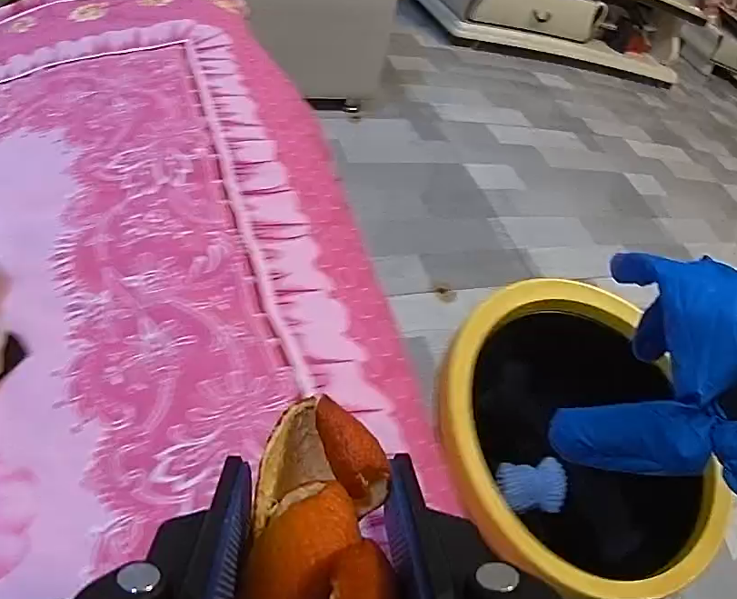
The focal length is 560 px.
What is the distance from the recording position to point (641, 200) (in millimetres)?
1521

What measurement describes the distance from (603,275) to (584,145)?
0.607 m

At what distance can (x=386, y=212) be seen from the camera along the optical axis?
3.950 ft

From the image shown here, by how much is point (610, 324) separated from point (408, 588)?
0.442 m

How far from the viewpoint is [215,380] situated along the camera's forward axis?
28.2 cm

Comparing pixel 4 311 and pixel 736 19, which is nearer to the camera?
pixel 4 311

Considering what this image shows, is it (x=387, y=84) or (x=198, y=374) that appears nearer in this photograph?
(x=198, y=374)

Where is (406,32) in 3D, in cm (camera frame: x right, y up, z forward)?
(15.7, 99.4, 191.5)

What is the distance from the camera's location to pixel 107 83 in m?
0.452

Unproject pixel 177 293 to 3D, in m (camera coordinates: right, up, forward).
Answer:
(-0.112, 0.004, 0.317)

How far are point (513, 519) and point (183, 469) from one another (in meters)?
0.198

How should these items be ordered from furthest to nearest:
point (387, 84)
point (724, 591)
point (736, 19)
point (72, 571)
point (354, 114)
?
point (736, 19), point (387, 84), point (354, 114), point (724, 591), point (72, 571)

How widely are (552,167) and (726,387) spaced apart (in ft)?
4.827

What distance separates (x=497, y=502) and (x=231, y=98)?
38.3cm

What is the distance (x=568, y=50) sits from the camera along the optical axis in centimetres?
199.2

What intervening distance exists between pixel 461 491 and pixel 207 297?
193 millimetres

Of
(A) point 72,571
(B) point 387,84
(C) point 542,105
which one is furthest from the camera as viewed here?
(C) point 542,105

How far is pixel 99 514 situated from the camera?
0.222 meters

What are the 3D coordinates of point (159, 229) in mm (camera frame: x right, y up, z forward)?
(-136, 47, 346)

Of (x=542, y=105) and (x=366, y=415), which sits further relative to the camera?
(x=542, y=105)

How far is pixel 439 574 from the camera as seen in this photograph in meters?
0.080

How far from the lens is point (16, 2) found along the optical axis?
57.4 cm

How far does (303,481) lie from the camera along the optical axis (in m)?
0.104
